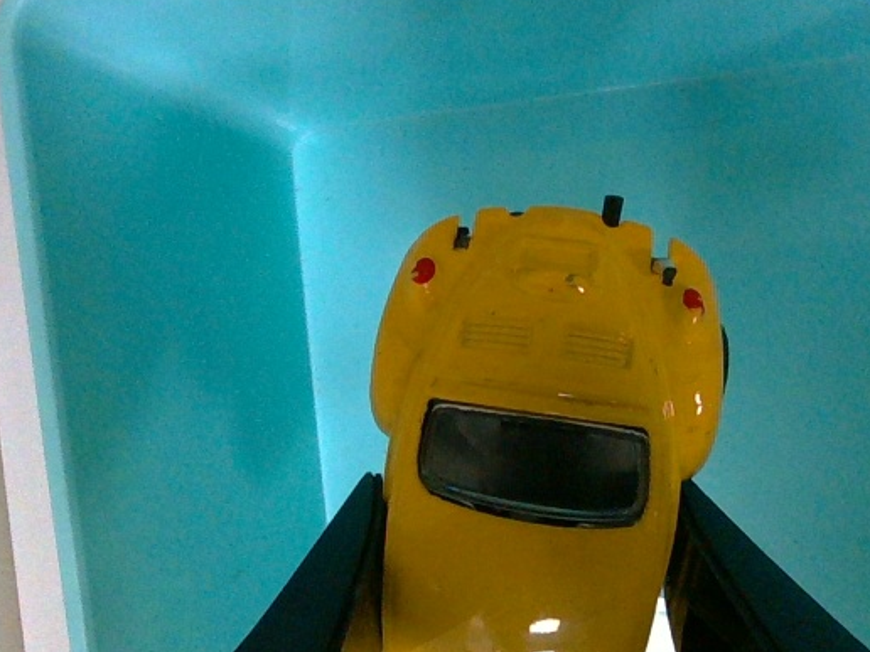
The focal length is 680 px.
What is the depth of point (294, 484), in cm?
21.6
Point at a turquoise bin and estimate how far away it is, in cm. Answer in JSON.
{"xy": [248, 108], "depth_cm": 19.3}
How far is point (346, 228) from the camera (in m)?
0.222
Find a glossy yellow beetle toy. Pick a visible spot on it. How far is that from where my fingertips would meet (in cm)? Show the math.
Where the fingertips would meet: pixel (506, 480), depth: about 10.2 cm
Glossy yellow beetle toy: pixel (552, 371), depth: about 7.6 cm
Forward = object depth - fingertip depth = 7.6 - 10.2 = -2.6 cm
Right of the fingertips: about 0.3 cm
Down from the fingertips: about -1.8 cm
Straight-line distance = sqrt(forward^2 + right^2 + down^2) = sqrt((-2.6)^2 + 0.3^2 + (-1.8)^2) = 3.2 cm
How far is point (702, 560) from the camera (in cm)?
7.5
